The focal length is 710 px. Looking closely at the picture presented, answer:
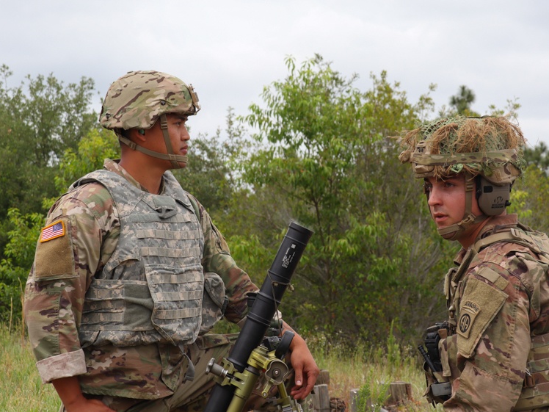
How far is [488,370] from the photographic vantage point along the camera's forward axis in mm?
2945

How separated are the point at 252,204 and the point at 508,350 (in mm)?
12024

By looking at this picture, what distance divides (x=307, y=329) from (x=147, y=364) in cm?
1037

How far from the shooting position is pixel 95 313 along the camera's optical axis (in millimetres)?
3465

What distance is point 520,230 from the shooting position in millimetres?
3333

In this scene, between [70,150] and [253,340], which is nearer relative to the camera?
[253,340]

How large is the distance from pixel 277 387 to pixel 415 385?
3762 millimetres

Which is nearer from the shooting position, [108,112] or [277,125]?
[108,112]

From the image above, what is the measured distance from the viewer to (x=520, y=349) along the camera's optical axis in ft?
9.60

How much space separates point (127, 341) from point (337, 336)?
1048 cm

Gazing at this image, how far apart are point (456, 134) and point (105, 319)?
1.91 meters

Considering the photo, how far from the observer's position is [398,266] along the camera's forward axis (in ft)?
44.4

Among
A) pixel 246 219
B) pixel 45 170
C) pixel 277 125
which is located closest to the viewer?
pixel 277 125

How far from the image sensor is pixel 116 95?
12.8 feet

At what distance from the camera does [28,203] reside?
2287 cm

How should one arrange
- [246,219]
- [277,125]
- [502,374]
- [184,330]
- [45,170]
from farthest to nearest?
[45,170] > [246,219] > [277,125] > [184,330] > [502,374]

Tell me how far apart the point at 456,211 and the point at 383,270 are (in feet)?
31.7

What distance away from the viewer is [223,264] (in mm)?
4299

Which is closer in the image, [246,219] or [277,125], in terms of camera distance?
[277,125]

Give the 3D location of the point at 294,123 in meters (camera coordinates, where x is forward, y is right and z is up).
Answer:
(12.04, 0.34, 1.40)

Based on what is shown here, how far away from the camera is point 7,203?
930 inches

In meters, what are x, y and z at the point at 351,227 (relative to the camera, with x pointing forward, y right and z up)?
(13.15, 1.44, -0.40)

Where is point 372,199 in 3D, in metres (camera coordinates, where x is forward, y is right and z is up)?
(14.14, 1.96, 0.13)
